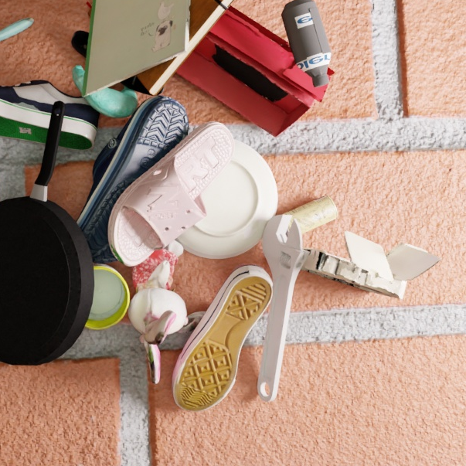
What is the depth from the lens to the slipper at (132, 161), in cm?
99.8
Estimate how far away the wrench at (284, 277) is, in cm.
102.4
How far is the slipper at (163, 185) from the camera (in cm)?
95.5
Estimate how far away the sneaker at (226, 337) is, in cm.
100.4
